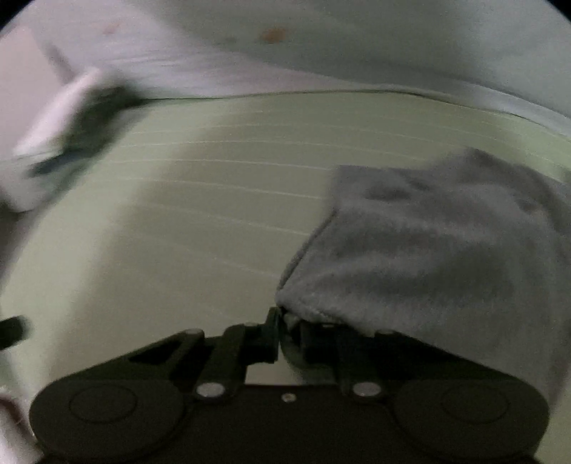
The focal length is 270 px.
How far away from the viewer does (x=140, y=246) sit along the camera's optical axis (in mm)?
265

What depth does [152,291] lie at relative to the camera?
0.743ft

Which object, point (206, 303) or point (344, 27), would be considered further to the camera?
point (344, 27)

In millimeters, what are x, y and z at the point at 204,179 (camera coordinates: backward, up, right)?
(-309, 82, -110)

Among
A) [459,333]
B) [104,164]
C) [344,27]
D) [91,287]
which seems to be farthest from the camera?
[104,164]

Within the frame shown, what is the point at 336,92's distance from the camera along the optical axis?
1.282ft

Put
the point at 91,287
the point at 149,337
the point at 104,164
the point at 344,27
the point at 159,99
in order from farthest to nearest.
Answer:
1. the point at 159,99
2. the point at 104,164
3. the point at 344,27
4. the point at 91,287
5. the point at 149,337

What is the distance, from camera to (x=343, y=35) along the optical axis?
319 millimetres

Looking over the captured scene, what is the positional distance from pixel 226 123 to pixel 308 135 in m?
0.16

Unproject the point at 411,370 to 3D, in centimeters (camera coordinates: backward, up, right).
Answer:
(-6.2, -3.4, 3.2)

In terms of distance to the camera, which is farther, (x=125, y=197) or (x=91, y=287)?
(x=125, y=197)

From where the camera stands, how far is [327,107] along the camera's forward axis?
36.4 cm

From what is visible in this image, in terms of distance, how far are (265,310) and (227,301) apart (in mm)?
34

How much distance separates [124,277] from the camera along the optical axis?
0.798 feet

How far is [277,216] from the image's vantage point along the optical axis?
249mm

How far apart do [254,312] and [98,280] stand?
0.21 metres

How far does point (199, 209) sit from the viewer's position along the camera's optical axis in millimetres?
278

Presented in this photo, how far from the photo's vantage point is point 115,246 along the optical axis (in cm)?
27.6

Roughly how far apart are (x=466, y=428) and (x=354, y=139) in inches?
12.60

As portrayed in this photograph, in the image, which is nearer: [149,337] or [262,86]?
[149,337]

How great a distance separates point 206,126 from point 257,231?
10.75 inches

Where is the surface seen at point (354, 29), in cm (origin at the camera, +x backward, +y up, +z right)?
(-30.3, 33.7, 9.5)

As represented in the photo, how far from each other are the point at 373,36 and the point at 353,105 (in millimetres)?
129
